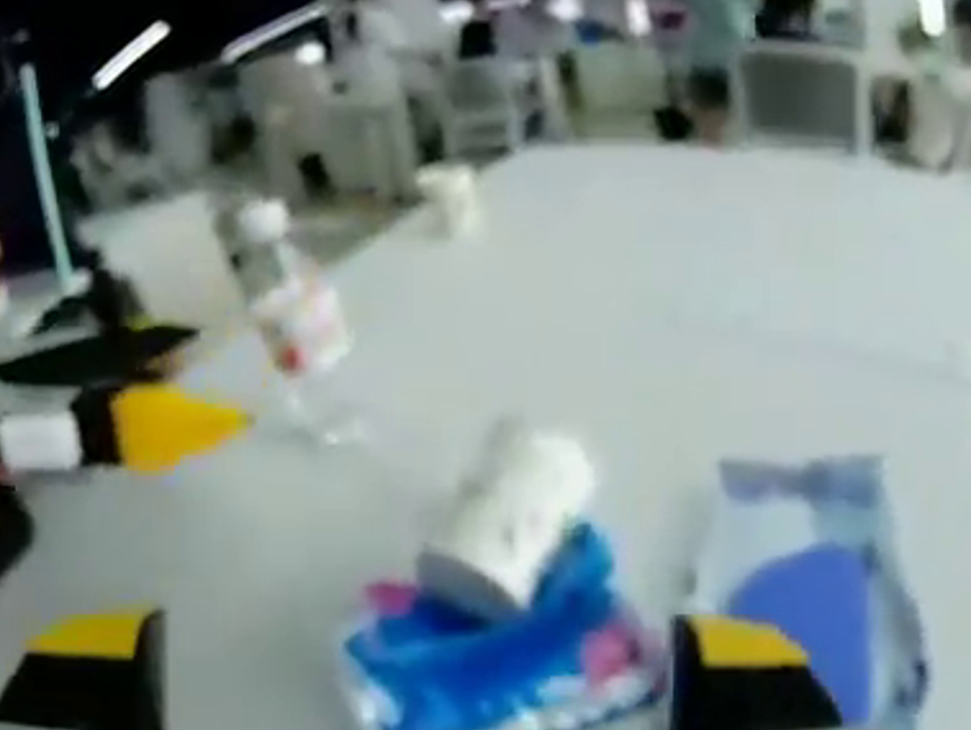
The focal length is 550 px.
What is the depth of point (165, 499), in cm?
39.6
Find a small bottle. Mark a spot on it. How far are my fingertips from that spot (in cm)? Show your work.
Where the fingertips would meet: pixel (452, 601), depth ≈ 12.8 cm
Small bottle: pixel (296, 314), depth ≈ 34.2 cm
Ahead = object depth - fingertip depth = 34.2 - 12.8 = 21.4 cm
Right of the fingertips ≈ -8.2 cm
Down from the fingertips ≈ -9.6 cm
Total distance = √(ahead² + right² + down²) = √(21.4² + (-8.2)² + (-9.6)²) = 24.8 cm
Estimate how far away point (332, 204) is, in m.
4.210
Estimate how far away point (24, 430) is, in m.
0.170
